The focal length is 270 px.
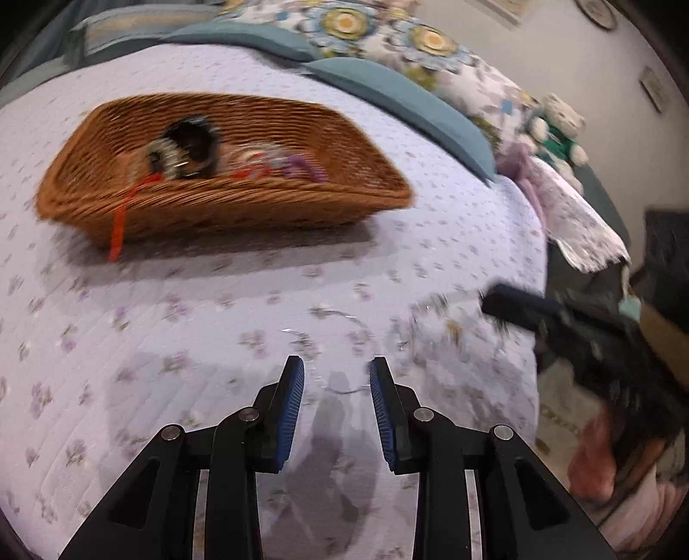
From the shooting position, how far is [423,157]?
0.51 meters

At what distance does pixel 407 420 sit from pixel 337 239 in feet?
0.58

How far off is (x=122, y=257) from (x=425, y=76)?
3.133 feet

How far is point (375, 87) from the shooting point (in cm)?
55.7

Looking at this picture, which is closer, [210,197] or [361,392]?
[210,197]

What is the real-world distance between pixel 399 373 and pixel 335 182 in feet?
0.66

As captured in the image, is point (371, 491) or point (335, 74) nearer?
point (371, 491)

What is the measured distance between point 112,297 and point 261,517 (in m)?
0.14

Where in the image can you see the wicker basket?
(224,211)

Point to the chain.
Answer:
(430, 319)

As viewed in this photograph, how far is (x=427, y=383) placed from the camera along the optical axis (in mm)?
174

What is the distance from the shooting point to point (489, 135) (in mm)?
683

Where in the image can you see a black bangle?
(191,142)

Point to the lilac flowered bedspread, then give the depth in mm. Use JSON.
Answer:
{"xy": [150, 328], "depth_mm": 120}

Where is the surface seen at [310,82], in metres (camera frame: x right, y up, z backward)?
(-0.077, 0.575, -0.547)

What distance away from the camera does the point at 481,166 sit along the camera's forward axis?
1.939ft

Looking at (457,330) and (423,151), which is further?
(423,151)

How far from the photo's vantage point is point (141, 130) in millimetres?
173

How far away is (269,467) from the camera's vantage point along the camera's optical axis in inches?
2.52

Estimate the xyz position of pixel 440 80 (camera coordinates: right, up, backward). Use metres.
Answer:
(0.334, 0.705, -0.614)

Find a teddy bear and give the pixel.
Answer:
(555, 124)

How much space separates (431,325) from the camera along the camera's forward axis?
0.21 meters
